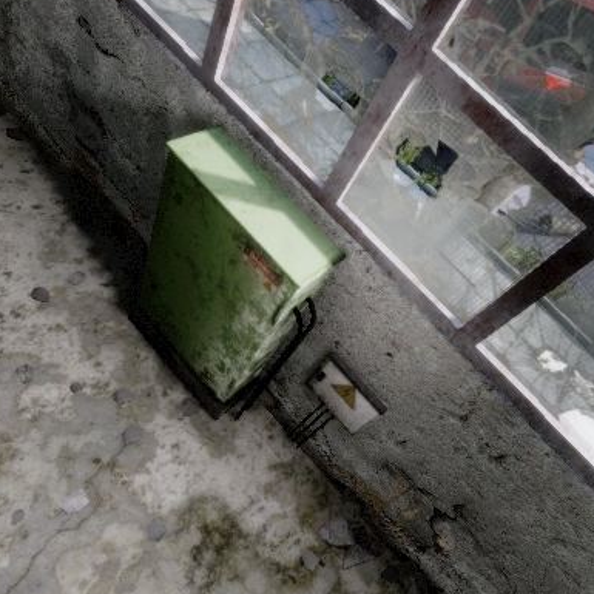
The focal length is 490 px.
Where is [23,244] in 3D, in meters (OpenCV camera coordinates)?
(-2.81, -0.56, 5.38)

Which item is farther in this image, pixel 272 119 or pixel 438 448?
pixel 272 119

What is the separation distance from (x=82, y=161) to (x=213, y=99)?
253cm

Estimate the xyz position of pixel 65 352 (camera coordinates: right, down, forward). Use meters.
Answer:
(-2.18, 0.51, 4.95)

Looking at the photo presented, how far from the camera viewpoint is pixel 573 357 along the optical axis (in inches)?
300

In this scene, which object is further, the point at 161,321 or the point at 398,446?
the point at 161,321

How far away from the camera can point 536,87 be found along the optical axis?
22.8 ft

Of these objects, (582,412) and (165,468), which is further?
(582,412)

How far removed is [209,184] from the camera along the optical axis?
3.31 metres

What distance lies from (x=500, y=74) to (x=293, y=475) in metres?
6.02

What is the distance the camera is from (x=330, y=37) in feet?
33.5

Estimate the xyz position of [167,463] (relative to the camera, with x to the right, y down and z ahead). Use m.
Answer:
(-1.16, 1.51, 4.74)

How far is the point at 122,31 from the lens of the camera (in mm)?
3929

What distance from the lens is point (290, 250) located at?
10.7ft

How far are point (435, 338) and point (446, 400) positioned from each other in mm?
512

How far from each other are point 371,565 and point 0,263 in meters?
4.71

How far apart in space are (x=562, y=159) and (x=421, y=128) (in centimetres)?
698

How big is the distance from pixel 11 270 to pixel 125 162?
5.26 feet

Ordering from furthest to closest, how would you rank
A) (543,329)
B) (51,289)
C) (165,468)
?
(543,329) > (51,289) > (165,468)

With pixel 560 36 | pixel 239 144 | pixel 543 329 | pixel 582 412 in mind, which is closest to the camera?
pixel 239 144

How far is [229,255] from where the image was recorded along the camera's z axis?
3.54 metres

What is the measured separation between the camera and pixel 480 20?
6.59 metres

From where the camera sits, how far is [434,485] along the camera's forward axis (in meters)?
3.99
